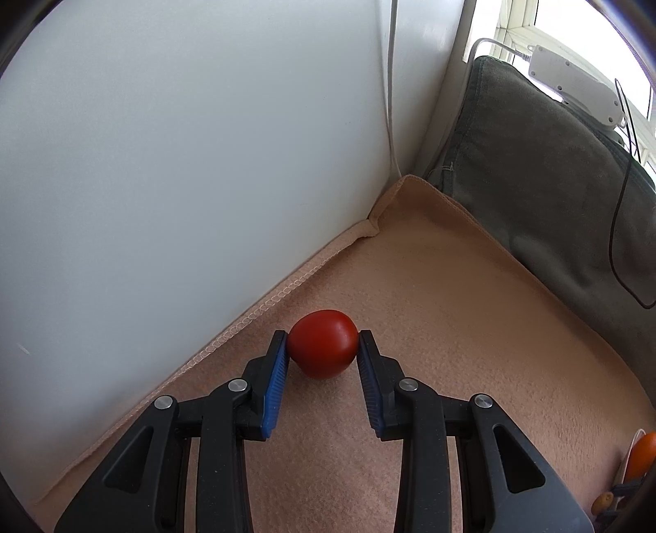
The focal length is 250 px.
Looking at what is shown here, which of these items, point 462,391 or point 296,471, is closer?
point 296,471

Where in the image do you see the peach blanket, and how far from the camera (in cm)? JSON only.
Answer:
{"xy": [471, 328], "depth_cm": 16.2}

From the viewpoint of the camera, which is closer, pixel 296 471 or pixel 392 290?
pixel 296 471

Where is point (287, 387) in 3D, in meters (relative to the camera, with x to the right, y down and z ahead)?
(-0.018, 0.058, 0.117)

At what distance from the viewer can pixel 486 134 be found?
0.18m

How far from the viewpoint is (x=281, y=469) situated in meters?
0.09

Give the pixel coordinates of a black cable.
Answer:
(612,229)

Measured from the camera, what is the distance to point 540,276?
200 mm

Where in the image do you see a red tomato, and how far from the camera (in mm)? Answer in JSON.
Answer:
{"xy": [322, 343], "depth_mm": 100}

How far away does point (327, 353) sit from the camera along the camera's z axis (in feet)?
0.33

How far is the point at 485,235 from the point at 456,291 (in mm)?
82

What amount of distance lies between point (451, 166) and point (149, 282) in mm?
266

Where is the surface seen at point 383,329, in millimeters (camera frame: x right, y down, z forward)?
(37, 35, 151)

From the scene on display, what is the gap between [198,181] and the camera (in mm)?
63

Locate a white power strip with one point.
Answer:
(570, 88)

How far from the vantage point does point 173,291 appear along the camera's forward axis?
7.8cm

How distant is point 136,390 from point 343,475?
102 mm

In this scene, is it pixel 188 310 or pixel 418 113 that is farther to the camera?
pixel 418 113

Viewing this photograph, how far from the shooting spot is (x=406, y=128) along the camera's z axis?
6.72 inches

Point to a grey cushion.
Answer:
(553, 197)

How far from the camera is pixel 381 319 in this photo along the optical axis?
156 millimetres

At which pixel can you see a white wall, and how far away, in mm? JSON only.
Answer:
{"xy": [184, 163], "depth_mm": 56}

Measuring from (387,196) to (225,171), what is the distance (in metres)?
0.17
